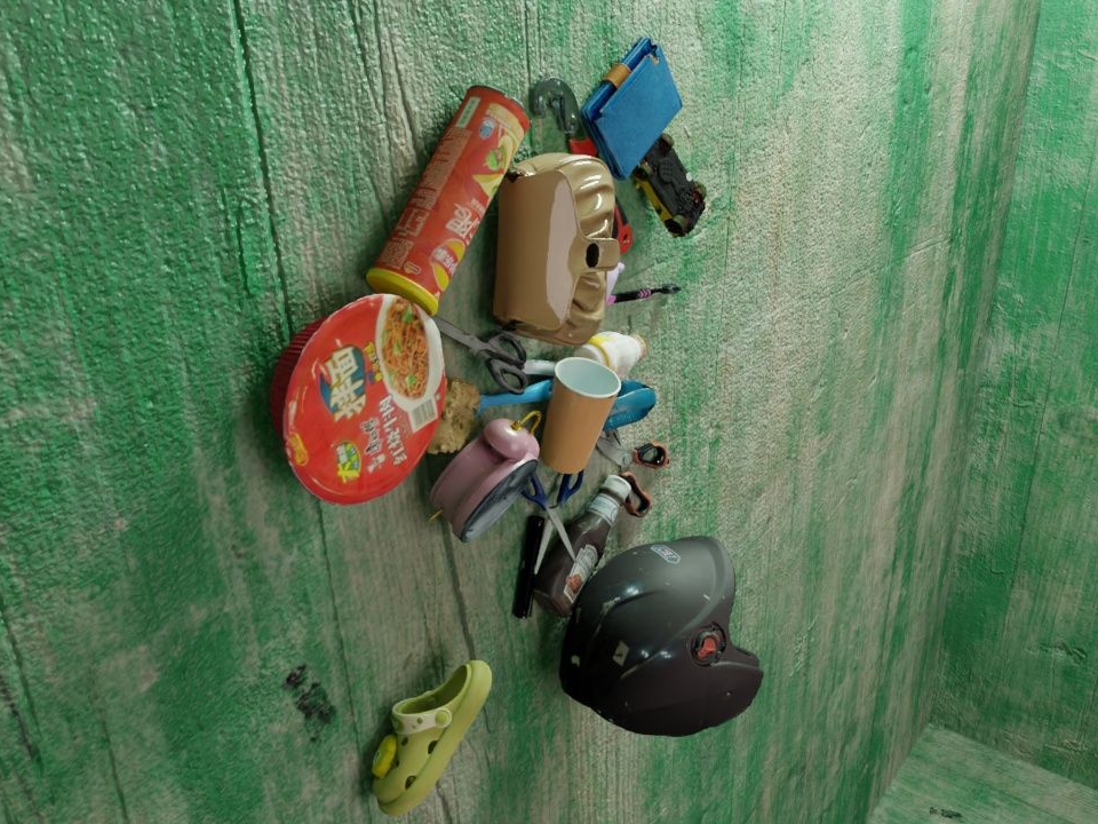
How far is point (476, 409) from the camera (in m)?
1.120
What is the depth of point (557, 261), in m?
1.066
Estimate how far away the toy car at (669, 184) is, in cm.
130.6
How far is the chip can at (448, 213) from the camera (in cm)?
98.4
